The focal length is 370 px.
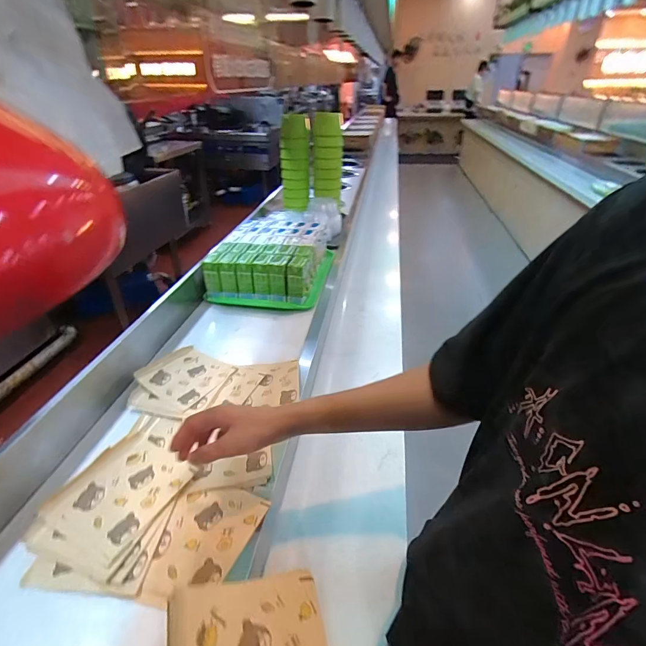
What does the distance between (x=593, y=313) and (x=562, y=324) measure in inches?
0.94

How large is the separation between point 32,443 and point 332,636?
1.747 feet

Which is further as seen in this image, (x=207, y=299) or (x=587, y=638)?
(x=207, y=299)

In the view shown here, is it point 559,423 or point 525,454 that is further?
point 525,454

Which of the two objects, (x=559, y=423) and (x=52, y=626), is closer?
(x=559, y=423)

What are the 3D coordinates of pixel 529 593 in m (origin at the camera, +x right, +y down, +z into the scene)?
(0.131, 0.172, 0.235)

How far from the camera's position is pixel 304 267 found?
2.983 feet

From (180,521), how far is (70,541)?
13.3 cm

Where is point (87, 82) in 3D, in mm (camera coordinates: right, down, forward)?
(-302, -308, 476)

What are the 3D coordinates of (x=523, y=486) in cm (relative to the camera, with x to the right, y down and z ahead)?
(13.8, 11.3, 25.7)

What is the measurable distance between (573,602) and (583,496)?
5.9cm

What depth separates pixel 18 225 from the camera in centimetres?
18.4

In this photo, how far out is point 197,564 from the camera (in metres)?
0.43

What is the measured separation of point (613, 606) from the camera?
0.18 metres

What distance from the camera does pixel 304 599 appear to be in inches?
14.12

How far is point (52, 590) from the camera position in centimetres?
41.2

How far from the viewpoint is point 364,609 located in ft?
1.67

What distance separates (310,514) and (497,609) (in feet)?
1.33

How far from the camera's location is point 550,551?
230mm

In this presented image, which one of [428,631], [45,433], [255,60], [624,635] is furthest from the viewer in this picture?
[255,60]

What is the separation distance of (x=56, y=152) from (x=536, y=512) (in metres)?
0.37

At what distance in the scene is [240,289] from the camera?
0.95 m

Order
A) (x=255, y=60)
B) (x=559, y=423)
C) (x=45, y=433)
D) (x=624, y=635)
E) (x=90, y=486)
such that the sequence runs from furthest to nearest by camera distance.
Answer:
(x=255, y=60) > (x=45, y=433) > (x=90, y=486) > (x=559, y=423) > (x=624, y=635)
